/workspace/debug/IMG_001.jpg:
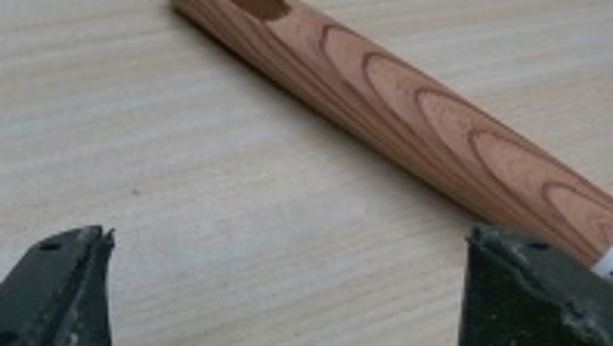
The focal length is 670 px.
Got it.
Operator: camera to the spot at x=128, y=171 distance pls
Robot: about 14.6 cm
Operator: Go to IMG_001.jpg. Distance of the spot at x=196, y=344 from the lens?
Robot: about 13.7 cm
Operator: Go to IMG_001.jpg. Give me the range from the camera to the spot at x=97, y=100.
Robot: about 15.0 cm
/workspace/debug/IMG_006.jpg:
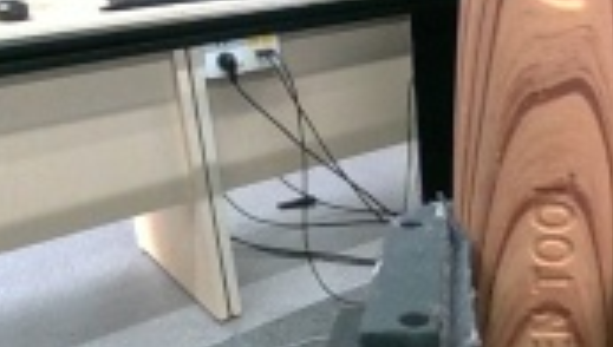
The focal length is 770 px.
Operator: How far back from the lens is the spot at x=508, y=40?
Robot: about 8.9 cm
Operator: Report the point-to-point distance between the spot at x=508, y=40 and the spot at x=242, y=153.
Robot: about 164.3 cm
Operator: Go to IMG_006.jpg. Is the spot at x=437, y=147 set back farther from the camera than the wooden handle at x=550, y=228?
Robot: yes
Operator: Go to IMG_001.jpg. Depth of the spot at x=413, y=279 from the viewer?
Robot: about 16.1 cm
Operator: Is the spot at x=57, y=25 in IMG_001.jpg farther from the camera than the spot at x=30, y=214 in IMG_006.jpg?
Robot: no
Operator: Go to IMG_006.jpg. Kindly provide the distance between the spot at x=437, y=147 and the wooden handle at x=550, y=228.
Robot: about 130.2 cm
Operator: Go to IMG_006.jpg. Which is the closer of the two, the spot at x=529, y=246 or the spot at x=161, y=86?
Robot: the spot at x=529, y=246
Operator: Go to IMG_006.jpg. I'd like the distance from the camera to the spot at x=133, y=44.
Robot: about 111.8 cm
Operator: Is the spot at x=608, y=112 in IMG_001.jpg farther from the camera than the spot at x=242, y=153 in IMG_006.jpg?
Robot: no
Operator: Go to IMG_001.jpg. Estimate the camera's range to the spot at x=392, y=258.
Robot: about 16.2 cm
